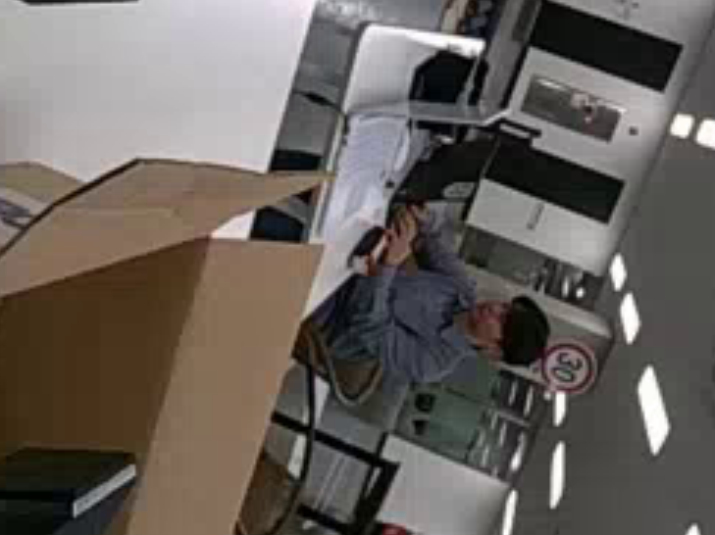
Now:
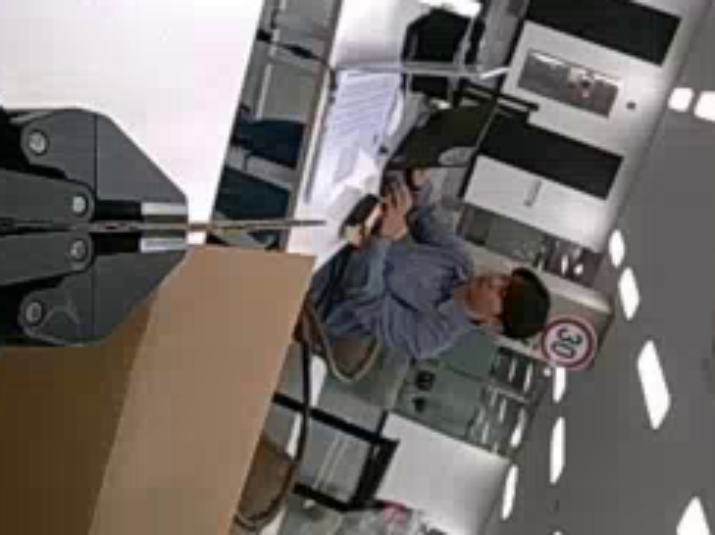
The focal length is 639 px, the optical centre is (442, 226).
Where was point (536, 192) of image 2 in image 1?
[538, 215]
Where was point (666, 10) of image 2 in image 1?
[667, 37]
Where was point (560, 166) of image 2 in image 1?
[561, 189]
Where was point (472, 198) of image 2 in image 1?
[474, 221]
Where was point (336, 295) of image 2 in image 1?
[342, 321]
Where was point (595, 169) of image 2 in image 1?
[597, 192]
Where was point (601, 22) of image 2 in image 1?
[604, 49]
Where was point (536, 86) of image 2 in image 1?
[539, 111]
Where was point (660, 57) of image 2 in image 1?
[662, 83]
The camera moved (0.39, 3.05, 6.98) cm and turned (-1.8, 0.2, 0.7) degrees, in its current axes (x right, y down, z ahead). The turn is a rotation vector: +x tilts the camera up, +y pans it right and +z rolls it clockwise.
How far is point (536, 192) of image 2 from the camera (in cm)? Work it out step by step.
Same point in image 1: (538, 215)
Lens distortion: small
With the camera's turn undone = (538, 215) rotated by (1.8, -0.2, -0.7) degrees = (536, 194)
Disparity in y = 194 - 192 = 2 px, too small to triangulate
Estimated depth ≈ 857.1 cm
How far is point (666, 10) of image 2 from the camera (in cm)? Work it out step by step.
Same point in image 1: (667, 37)
Lens distortion: small
With the camera's turn undone = (667, 37) rotated by (1.8, -0.2, -0.7) degrees = (664, 12)
Disparity in x = 664 - 666 = -2 px, too small to triangulate
Estimated depth ≈ 775.3 cm
